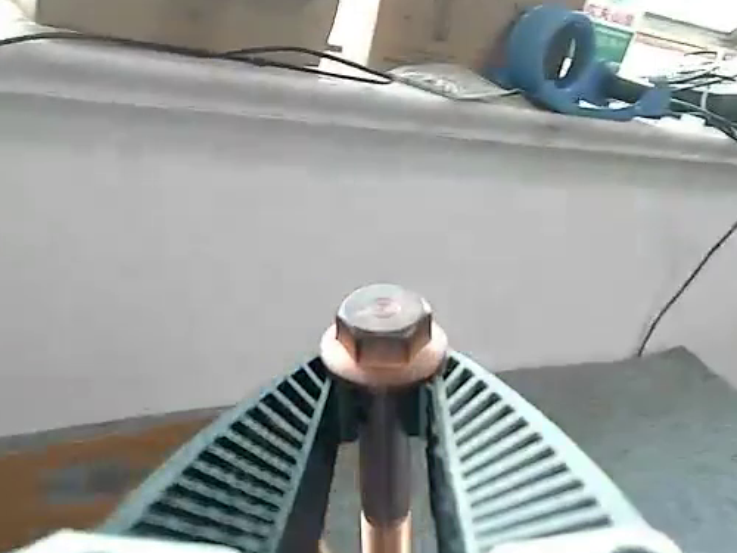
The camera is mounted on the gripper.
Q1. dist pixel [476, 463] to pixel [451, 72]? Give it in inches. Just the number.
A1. 17.1

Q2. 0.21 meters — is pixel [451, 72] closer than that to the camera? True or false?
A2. false

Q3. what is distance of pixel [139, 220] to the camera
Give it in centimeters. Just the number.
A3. 43.3

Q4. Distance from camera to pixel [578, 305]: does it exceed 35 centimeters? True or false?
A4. true

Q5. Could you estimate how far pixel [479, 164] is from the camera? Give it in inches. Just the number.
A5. 20.6

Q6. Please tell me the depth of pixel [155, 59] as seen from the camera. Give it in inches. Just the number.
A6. 14.8

